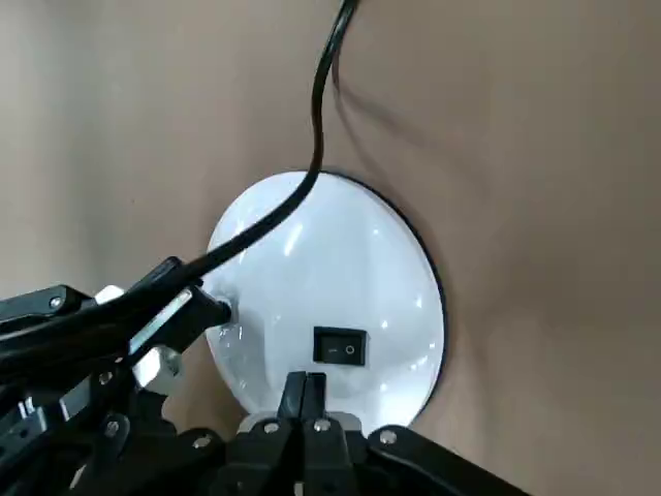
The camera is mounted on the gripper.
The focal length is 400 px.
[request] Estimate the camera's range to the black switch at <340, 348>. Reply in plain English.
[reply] 180 mm or so.
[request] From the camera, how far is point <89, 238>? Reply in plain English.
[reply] Somewhere near 312 mm.
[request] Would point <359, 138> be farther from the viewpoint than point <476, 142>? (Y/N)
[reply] Y
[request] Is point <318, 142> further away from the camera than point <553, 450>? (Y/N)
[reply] Y
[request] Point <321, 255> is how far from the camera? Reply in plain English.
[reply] I'd estimate 183 mm.
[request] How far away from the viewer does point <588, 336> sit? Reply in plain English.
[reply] That's 138 mm.
